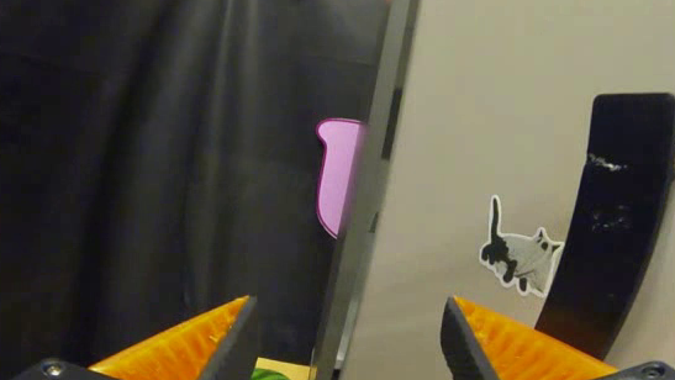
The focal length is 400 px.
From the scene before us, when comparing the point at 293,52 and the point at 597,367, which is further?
the point at 293,52

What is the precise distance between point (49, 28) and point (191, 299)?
757 millimetres

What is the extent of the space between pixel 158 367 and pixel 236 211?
83.4 centimetres

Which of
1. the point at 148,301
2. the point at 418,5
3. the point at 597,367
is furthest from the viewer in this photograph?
the point at 148,301

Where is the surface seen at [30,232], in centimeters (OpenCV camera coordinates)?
(-42.1, 8.8, 42.0)

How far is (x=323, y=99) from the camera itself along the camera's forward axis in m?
0.840

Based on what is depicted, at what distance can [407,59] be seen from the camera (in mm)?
292

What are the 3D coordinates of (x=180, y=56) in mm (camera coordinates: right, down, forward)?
(-340, -311, 746)

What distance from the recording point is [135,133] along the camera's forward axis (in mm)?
681

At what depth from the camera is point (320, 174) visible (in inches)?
34.39

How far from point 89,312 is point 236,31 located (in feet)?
2.500

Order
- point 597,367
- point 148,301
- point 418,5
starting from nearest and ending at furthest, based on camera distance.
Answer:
point 597,367, point 418,5, point 148,301

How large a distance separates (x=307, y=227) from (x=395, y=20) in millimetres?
679

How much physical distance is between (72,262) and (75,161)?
7.42 inches

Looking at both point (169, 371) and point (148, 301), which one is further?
point (148, 301)

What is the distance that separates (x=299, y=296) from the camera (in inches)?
37.06

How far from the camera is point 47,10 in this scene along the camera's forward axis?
0.343 meters

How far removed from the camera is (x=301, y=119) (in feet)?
2.806

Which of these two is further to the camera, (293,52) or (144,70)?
(293,52)

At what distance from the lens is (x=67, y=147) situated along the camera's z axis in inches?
18.77

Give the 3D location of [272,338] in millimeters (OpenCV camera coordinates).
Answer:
(-172, 448, 963)

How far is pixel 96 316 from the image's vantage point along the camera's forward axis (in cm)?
60.6

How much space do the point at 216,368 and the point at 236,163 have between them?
82.7cm
